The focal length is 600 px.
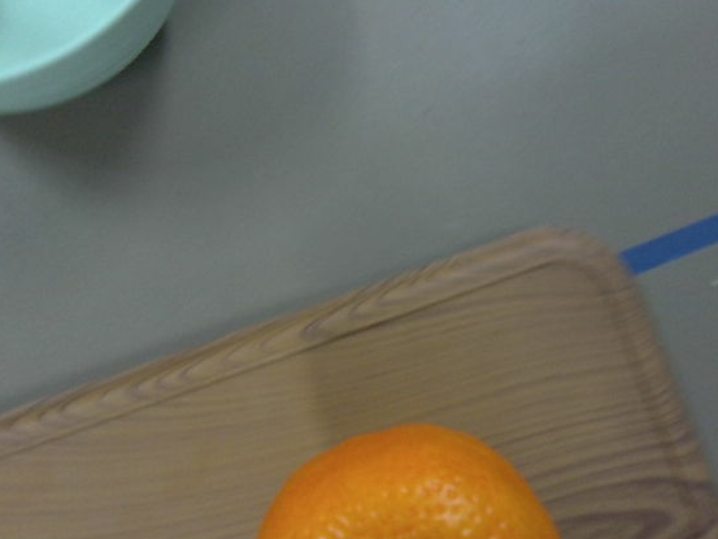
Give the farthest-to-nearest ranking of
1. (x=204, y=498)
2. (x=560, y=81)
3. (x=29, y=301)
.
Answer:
1. (x=560, y=81)
2. (x=29, y=301)
3. (x=204, y=498)

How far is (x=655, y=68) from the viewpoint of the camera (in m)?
0.24

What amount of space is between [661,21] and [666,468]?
0.17m

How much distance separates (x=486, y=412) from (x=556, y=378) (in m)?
0.03

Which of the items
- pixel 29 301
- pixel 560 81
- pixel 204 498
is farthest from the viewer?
pixel 560 81

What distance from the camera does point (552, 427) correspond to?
0.20 m

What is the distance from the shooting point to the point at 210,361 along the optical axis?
202mm

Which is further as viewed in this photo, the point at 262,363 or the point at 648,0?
the point at 648,0

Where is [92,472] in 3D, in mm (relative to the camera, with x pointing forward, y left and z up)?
(194, 86, -65)

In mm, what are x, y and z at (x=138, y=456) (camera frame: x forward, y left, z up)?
(195, 71, -61)

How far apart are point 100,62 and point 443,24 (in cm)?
13.0

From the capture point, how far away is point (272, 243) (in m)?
0.22

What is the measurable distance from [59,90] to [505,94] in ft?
0.52

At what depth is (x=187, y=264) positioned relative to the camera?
21.9 centimetres

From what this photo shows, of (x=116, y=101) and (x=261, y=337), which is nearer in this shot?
(x=261, y=337)

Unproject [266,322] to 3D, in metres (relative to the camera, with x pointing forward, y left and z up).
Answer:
(0.213, 0.032, -0.019)

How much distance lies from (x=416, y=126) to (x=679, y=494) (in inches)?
6.28

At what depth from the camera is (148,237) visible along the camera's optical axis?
8.69 inches

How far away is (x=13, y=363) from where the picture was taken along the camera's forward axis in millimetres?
210

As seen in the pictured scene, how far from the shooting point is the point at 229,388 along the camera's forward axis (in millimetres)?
201

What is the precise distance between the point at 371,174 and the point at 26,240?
0.421 ft

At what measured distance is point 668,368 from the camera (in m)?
0.21

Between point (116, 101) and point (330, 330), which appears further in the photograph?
point (116, 101)
